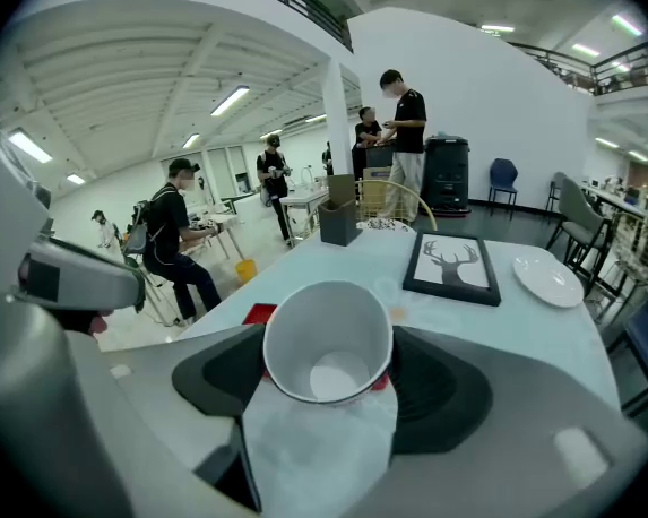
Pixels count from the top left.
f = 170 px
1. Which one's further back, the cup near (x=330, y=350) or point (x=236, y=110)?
point (x=236, y=110)
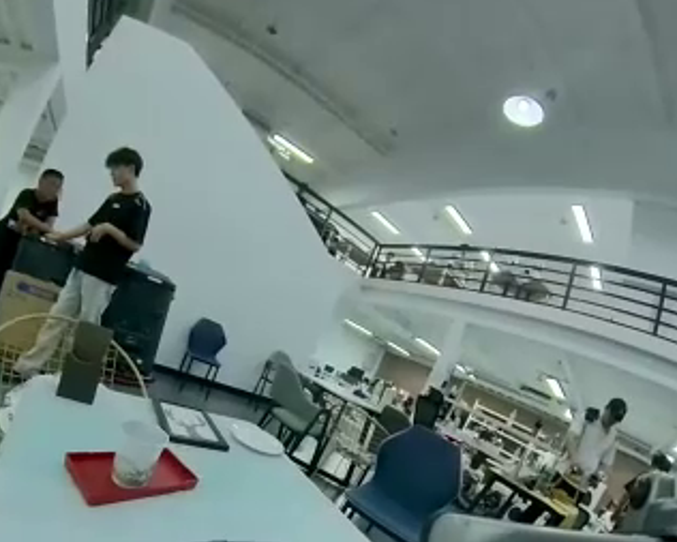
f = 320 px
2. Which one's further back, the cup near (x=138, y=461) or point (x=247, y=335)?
point (x=247, y=335)
